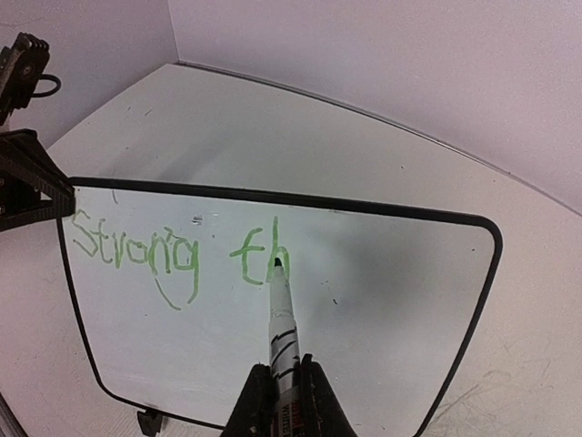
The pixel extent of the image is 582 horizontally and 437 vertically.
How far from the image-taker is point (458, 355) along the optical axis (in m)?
0.19

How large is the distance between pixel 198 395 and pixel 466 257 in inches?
8.87

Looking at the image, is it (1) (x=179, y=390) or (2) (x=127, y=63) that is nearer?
(1) (x=179, y=390)

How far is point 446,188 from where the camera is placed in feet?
1.44

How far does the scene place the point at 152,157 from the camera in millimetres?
493

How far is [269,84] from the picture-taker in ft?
2.15

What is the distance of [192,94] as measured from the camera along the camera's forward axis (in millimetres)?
617

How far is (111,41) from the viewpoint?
56.6 centimetres

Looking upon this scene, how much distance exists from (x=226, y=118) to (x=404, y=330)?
0.48 metres

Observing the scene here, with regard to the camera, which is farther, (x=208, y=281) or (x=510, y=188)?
(x=510, y=188)

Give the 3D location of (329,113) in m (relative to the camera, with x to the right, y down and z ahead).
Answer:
(0.083, -0.197, 0.554)

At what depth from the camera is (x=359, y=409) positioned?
0.686ft

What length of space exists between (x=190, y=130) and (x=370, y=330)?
1.548ft

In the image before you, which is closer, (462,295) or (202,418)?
(462,295)

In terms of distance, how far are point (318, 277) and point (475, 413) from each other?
0.26 m

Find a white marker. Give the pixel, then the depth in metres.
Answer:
(283,320), 0.109 metres

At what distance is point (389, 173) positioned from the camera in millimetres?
456

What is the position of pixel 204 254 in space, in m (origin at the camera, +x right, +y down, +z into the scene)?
(-0.050, 0.021, 0.188)
